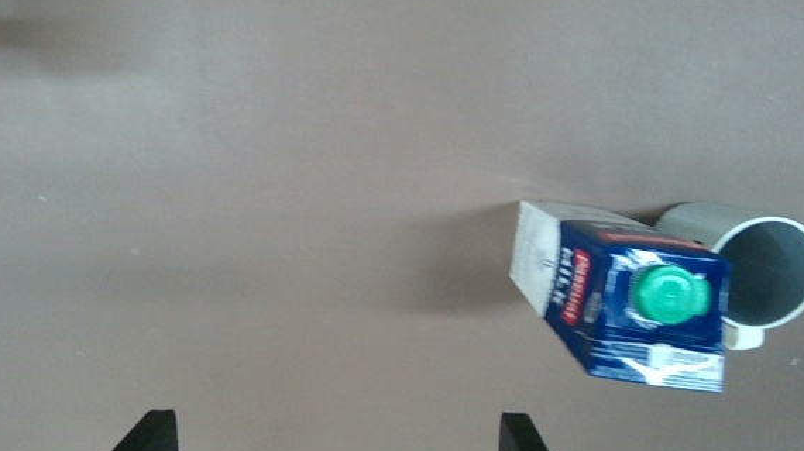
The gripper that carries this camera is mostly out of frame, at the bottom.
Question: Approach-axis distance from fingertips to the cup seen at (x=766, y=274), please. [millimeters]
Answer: 264 millimeters.

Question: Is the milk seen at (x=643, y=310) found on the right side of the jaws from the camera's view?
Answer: yes

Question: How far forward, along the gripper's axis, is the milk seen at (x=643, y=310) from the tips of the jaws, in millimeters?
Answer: Roughly 123 millimeters.

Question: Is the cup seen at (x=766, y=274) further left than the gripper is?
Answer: no

